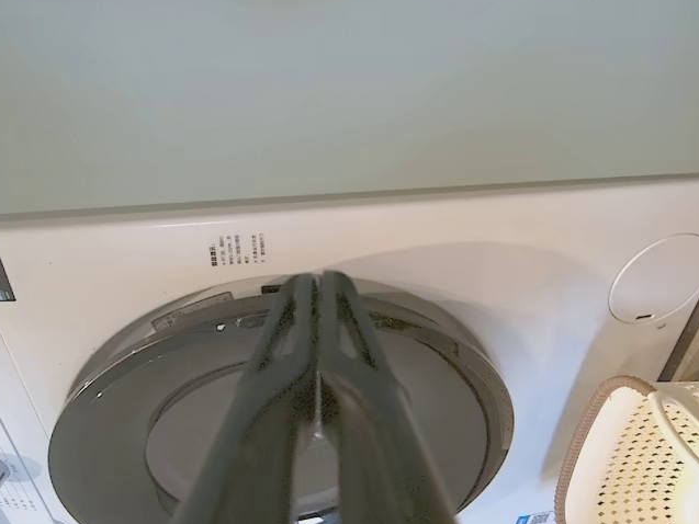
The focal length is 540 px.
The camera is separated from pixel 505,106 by 39.1cm.
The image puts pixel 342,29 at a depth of 33.8cm.
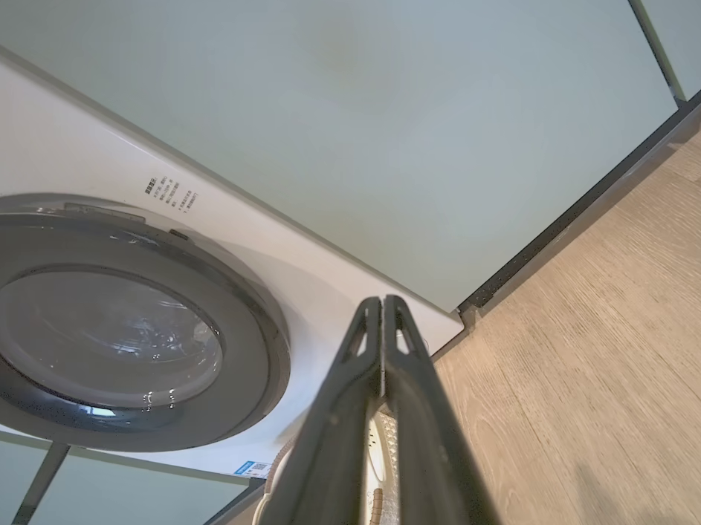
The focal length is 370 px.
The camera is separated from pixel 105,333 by 52.7cm.
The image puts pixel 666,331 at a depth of 37.9cm.
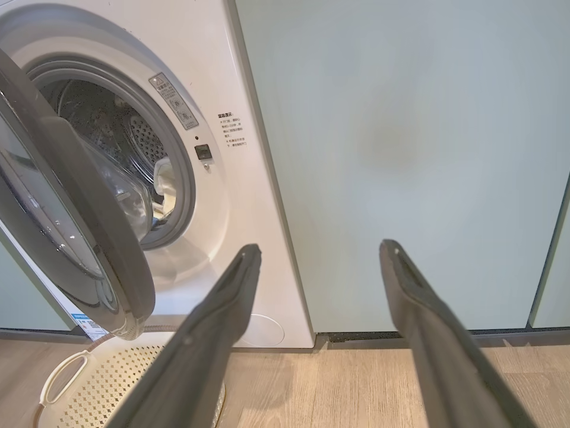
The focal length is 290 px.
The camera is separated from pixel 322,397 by 54.5cm.
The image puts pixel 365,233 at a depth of 44.2cm.
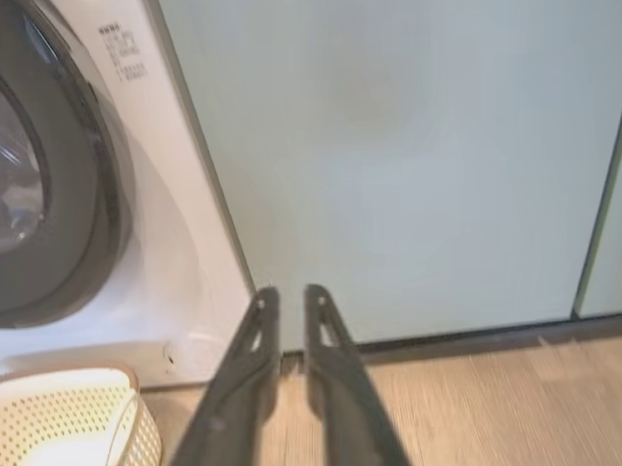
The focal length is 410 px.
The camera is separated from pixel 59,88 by 33.4cm.
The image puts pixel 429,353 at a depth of 60.9cm.
